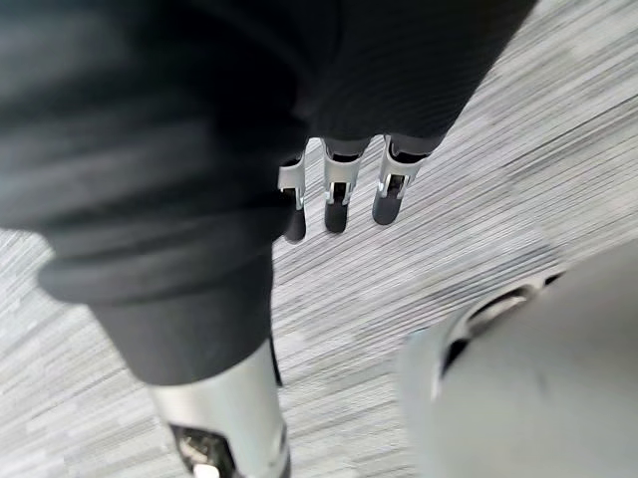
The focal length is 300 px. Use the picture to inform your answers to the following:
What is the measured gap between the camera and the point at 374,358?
1.768 ft

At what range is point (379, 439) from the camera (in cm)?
52.8

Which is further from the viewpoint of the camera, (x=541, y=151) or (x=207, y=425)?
(x=541, y=151)

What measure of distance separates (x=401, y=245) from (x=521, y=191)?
0.649 ft

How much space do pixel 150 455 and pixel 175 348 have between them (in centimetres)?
90.6

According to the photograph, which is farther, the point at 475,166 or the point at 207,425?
the point at 475,166

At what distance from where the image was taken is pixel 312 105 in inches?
2.74

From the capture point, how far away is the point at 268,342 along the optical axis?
0.250ft

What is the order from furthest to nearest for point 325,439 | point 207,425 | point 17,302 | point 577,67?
point 17,302 → point 325,439 → point 577,67 → point 207,425

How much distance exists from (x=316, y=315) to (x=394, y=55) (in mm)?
546

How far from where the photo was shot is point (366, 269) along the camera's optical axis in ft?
1.815

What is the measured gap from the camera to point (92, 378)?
836mm

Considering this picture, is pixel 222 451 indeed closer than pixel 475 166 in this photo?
Yes

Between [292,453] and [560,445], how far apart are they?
575mm

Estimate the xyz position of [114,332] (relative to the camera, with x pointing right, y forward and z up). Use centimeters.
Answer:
(-4.0, 6.1, -1.6)

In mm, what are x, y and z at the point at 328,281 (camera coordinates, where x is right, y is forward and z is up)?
(33, 581, -57)

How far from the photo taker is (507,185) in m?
0.476

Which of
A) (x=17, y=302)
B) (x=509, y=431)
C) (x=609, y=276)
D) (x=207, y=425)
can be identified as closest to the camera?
(x=207, y=425)

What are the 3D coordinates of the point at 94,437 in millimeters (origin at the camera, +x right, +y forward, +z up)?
(-596, 822, -509)

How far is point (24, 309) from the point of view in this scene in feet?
3.294

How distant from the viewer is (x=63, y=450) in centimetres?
87.5

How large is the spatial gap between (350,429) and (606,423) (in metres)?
0.514

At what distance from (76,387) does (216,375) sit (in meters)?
1.094
